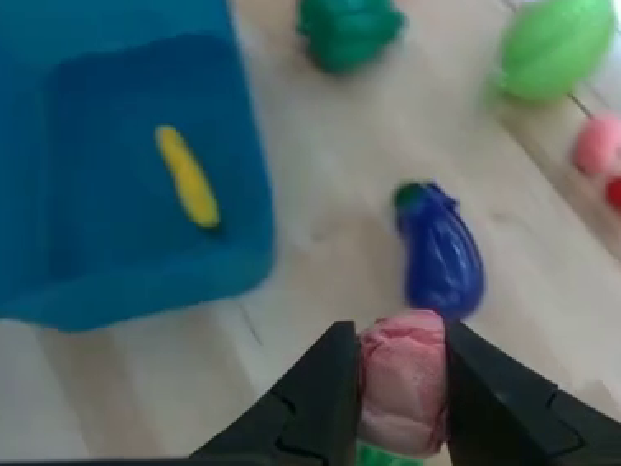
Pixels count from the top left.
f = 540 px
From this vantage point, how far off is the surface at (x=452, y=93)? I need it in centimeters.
Looks like 29.5 cm.
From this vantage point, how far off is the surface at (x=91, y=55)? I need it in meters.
Depth: 0.323 m.
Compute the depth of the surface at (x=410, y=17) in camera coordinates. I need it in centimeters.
32.1 cm or so.
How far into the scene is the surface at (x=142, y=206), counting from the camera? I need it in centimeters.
I'd say 28.0 cm.
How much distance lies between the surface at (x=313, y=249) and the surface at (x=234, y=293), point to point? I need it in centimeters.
4.3 cm or so.
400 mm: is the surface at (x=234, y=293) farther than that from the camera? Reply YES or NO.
NO
